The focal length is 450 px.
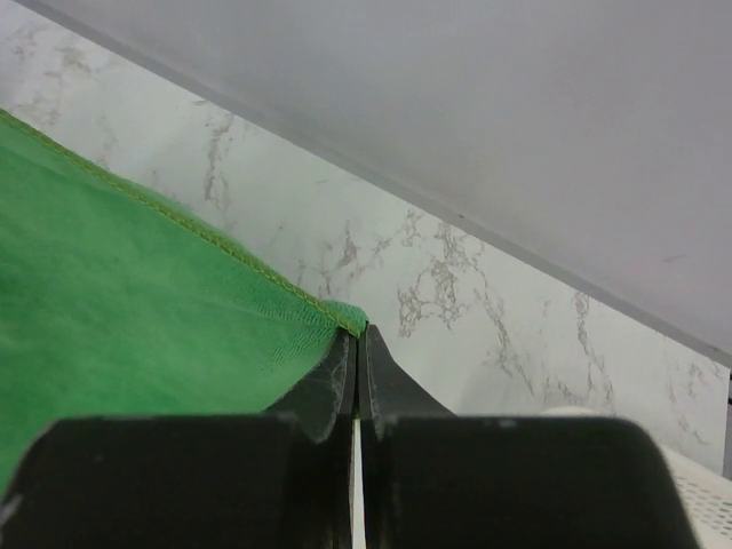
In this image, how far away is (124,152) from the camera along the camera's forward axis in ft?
1.391

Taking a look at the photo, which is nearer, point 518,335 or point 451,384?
point 451,384

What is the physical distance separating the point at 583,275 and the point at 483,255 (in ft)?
0.391

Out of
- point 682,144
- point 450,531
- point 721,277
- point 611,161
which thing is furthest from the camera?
point 721,277

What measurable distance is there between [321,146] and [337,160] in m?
0.023

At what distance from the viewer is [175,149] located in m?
0.437

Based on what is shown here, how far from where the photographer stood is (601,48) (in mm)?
285

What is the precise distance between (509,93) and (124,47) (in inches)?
15.51

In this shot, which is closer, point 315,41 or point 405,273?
point 315,41

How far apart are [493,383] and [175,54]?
460 millimetres

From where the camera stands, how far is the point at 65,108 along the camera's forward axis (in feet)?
1.394

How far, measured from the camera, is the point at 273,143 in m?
0.465

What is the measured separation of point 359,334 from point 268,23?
339 mm

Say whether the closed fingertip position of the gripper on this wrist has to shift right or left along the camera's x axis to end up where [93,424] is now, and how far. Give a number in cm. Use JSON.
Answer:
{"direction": "left", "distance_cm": 1.9}

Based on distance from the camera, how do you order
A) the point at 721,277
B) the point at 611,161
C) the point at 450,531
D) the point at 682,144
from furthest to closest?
the point at 721,277 → the point at 611,161 → the point at 682,144 → the point at 450,531

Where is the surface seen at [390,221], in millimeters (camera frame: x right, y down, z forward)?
(28, -57, 466)

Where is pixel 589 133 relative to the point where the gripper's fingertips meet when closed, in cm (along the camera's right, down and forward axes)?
(17.5, -13.0, 19.2)

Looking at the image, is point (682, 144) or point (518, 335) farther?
point (518, 335)

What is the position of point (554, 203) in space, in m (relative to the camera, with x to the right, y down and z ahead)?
(0.180, -0.069, 0.421)

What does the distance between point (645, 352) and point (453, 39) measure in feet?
1.286

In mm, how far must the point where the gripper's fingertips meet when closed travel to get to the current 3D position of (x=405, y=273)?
306

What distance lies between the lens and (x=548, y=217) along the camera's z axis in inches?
17.35

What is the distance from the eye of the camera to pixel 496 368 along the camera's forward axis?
0.439 m

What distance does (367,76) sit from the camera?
0.379 metres

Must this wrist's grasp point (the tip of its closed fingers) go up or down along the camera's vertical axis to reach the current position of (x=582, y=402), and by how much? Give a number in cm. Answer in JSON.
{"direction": "down", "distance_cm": 10.7}

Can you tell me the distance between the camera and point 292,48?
1.265 ft

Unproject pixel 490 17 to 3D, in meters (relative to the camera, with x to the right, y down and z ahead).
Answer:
(0.084, -0.172, 0.296)
